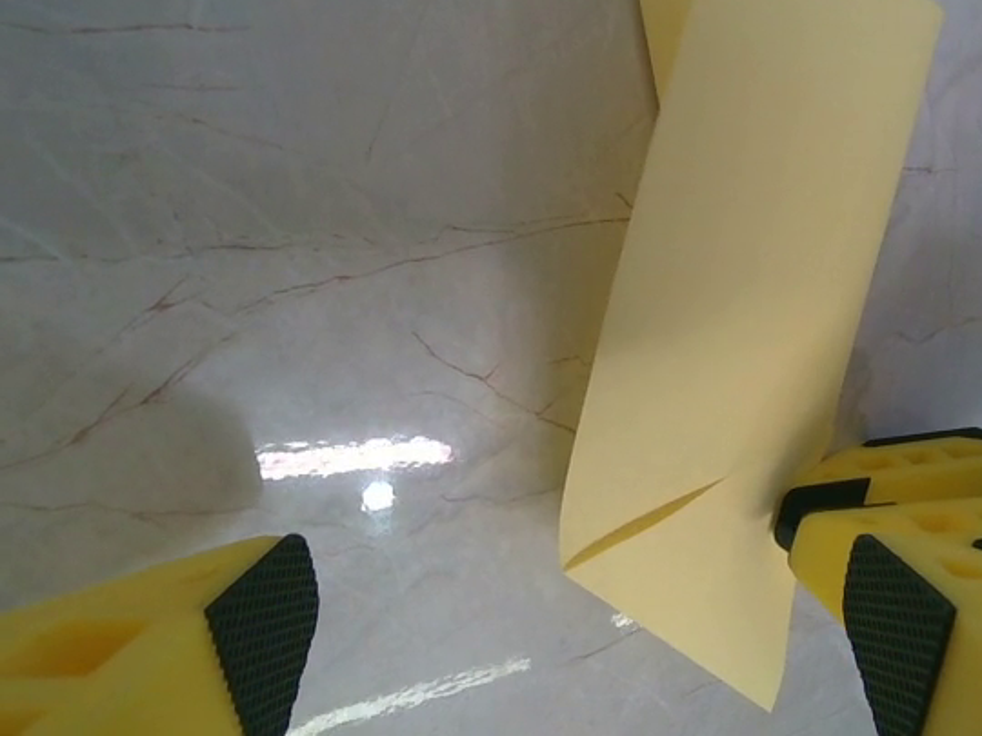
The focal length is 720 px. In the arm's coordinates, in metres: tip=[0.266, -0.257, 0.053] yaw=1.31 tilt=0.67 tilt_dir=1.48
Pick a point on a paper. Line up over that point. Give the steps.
Paper: at (790, 55)
Where the gripper would land: (446, 457)
Gap right in the picture ≈ 0.075 m
Gap up in the picture ≈ 0.063 m
Picture right, in the arm's axes = (cos(yaw), sin(yaw)) = (cos(1.31), sin(1.31)) = (0.258, 0.966)
Picture up, in the arm's axes = (-sin(yaw), cos(yaw)) = (-0.966, 0.258)
Move = gap right × picture right + gap up × picture up = 0.075 × (0.258, 0.966) + 0.063 × (-0.966, 0.258) = (-0.042, 0.089) m
Target = tip + move = (0.266, -0.257) + (-0.042, 0.089) = (0.224, -0.168) m
Length of the move = √((-0.042)² + 0.089²) = 0.098 m
Already lined up (within 0.02 m)? 0.098 ≥ 0.02, so no
